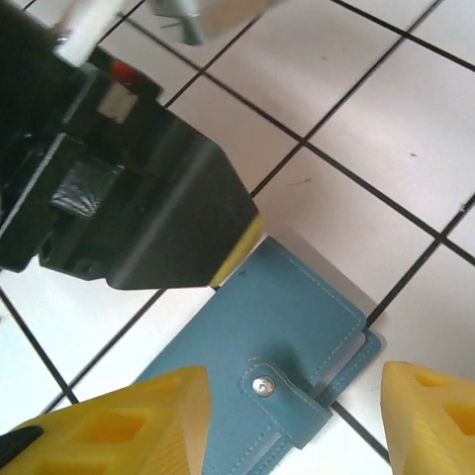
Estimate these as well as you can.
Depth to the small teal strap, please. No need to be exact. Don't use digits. Seven inches.
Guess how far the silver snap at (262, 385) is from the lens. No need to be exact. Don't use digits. Seven inches.
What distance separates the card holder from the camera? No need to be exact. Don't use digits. Seven inches.
